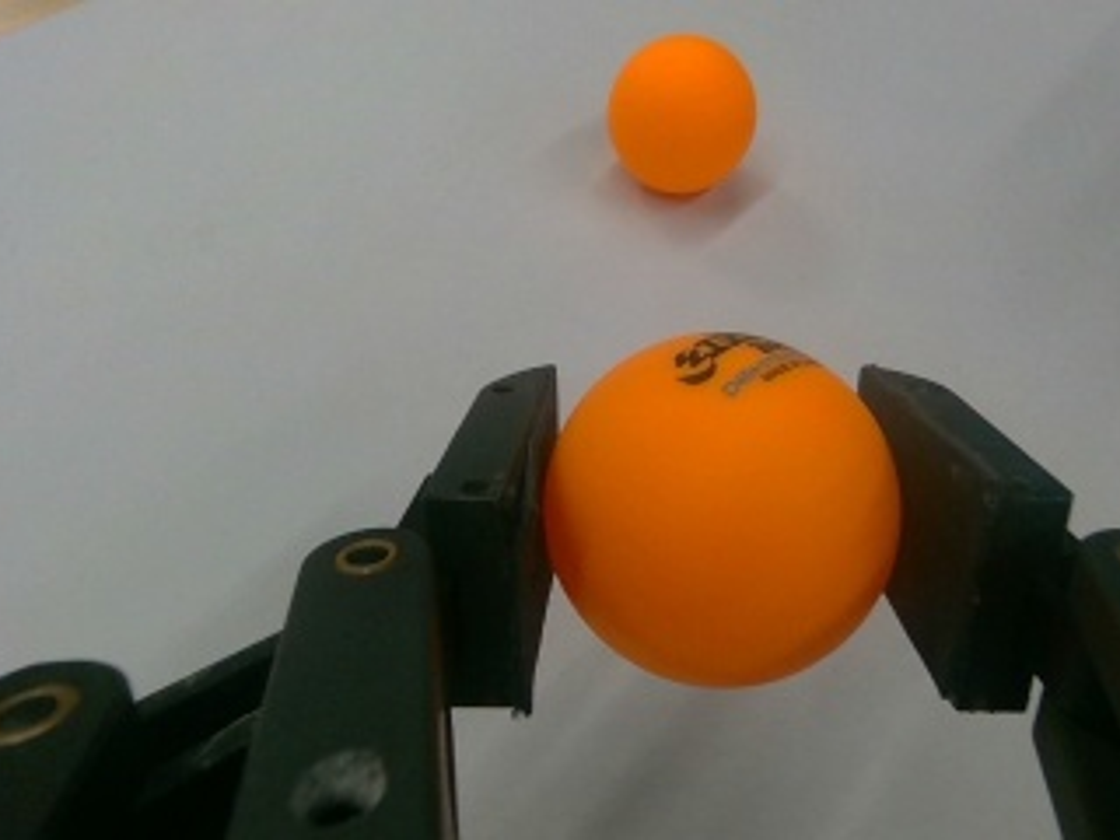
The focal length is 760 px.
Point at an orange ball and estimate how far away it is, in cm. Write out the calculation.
Position in the image: (684, 110)
Edges: (610, 115), (754, 115)
Span in the image = 754 - 610 = 144 px
Actual span ≈ 3.7 cm
Distance from the camera = focal length · actual span / span in the image = 760 · 3.7 / 144 = 19.5 cm
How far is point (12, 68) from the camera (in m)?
0.243
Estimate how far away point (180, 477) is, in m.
0.163
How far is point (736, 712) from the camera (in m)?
0.140
